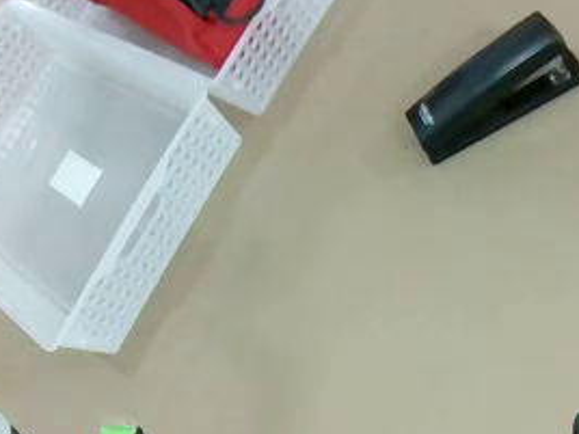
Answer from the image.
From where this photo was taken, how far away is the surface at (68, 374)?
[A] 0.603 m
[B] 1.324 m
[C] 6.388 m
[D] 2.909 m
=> [A] 0.603 m
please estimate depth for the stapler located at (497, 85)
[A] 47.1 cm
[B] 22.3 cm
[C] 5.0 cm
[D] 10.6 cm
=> [A] 47.1 cm
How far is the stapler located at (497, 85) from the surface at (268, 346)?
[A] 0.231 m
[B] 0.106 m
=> [A] 0.231 m
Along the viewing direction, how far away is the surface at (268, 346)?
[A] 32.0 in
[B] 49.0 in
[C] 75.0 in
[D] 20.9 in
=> [D] 20.9 in
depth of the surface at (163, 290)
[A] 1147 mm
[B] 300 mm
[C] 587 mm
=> [C] 587 mm
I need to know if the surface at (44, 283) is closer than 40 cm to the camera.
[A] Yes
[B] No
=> [B] No
